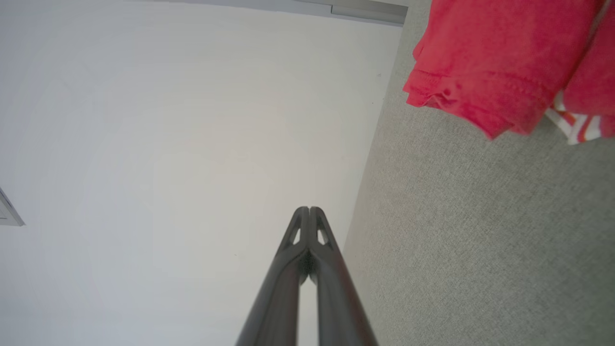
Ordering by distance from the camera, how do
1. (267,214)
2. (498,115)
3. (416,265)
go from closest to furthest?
(498,115) → (416,265) → (267,214)

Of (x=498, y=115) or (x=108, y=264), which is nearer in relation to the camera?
(x=498, y=115)

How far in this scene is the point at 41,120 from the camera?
54.1cm

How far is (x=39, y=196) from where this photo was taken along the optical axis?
2.019 ft

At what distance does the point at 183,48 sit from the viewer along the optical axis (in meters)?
0.502

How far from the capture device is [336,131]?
2.051 feet

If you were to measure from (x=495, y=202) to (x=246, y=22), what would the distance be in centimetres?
53.9

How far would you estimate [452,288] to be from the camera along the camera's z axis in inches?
7.30

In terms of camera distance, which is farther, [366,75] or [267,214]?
[267,214]

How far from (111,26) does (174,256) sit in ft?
2.175

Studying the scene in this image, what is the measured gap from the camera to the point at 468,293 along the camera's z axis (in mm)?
170

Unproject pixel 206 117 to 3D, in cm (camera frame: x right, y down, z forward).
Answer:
(-24.3, -13.7, 57.8)

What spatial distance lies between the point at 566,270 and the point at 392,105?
26.0 centimetres

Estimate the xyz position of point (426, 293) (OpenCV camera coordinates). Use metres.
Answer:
(0.111, 0.112, 0.216)

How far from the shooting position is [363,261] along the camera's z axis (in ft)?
1.235

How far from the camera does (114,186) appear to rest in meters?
0.643

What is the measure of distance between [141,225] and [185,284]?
0.291 meters

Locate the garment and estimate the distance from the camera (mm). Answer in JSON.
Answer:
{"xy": [500, 58], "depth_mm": 118}
